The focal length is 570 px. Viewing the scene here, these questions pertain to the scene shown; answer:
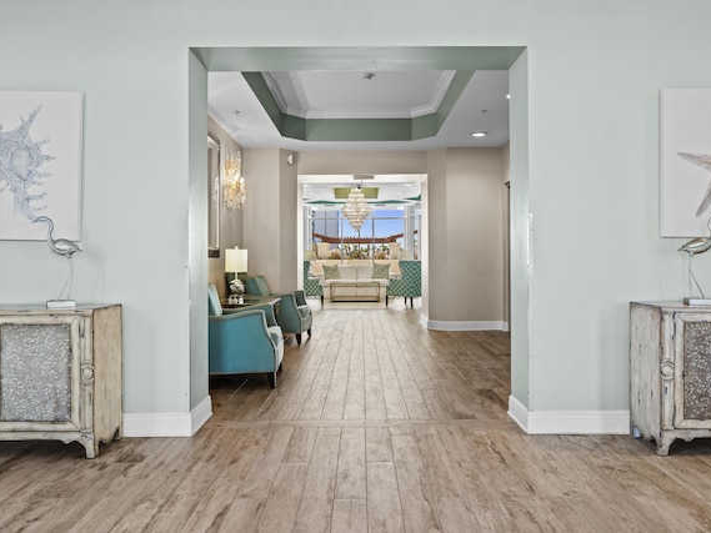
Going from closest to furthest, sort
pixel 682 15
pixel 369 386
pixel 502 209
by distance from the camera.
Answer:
pixel 682 15, pixel 369 386, pixel 502 209

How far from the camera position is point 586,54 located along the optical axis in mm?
3266

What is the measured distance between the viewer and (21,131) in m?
3.23

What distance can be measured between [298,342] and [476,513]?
474cm

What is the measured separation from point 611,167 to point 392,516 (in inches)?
90.3

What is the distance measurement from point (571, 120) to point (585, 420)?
68.1 inches

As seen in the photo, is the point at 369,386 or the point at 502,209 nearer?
the point at 369,386

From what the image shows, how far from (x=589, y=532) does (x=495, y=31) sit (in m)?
2.62

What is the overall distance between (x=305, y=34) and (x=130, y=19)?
1.00 metres

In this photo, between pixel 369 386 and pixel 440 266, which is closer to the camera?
pixel 369 386

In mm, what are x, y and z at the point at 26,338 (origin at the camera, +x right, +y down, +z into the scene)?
(-1630, 360, 2871)

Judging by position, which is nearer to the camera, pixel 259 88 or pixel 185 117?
pixel 185 117

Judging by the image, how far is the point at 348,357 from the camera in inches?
229

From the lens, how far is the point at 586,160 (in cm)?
328

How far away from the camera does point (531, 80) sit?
10.7 feet

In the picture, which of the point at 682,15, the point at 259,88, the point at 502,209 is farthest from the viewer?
the point at 502,209

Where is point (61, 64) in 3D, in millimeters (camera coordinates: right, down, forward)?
(-1666, -1149, 3280)

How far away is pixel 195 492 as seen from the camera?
2466 mm

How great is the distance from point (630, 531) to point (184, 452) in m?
2.10

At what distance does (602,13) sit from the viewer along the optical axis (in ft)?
10.7

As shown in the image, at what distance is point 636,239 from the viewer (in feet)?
10.7

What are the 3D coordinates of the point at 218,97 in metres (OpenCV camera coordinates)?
(-1.31, -1.61, 5.49)

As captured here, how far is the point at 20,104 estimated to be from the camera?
323 centimetres
